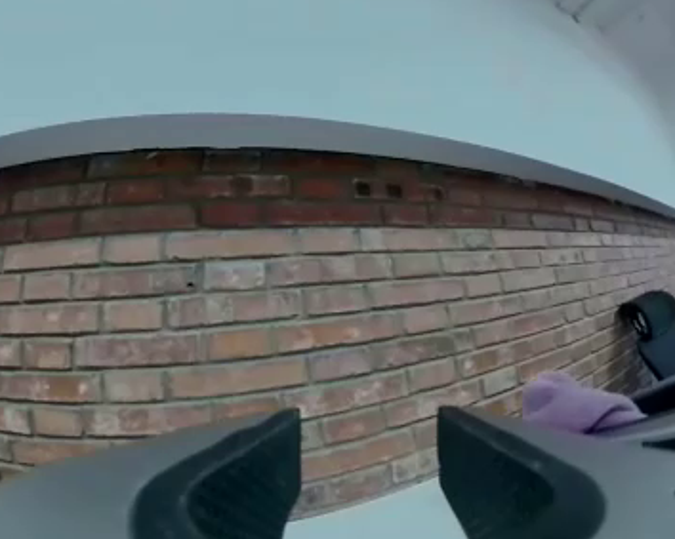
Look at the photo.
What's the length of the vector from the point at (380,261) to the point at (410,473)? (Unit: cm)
Roughly 43.6 cm in a straight line.

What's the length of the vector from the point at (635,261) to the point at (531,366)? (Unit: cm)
Roughly 91.1 cm in a straight line.

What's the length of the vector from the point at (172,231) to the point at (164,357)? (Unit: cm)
Roughly 22.0 cm in a straight line.

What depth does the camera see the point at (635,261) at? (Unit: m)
It's about 0.869 m away.

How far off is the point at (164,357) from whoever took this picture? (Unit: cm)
Close to 44.0 cm.

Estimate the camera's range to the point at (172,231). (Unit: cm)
About 48.8 cm.

